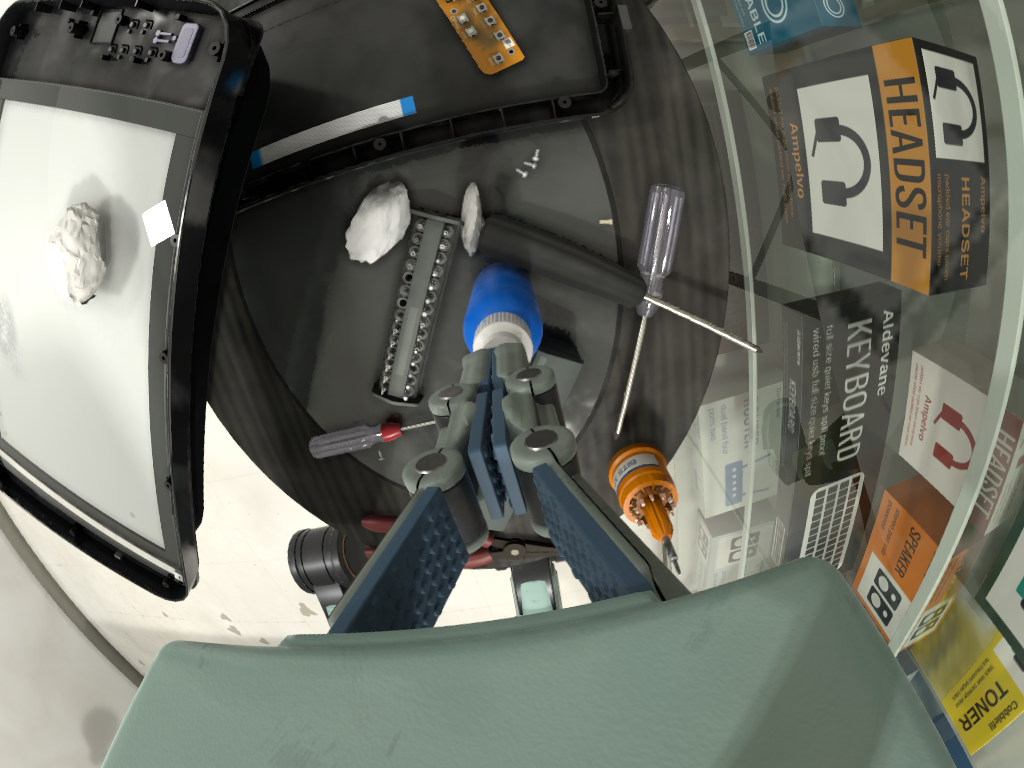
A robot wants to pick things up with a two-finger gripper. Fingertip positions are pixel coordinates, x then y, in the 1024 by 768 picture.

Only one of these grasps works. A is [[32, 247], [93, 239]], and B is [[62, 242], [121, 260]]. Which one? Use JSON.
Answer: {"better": "B", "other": "finger_hits_object"}

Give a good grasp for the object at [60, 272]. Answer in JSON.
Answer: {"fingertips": [[71, 184], [108, 328]]}

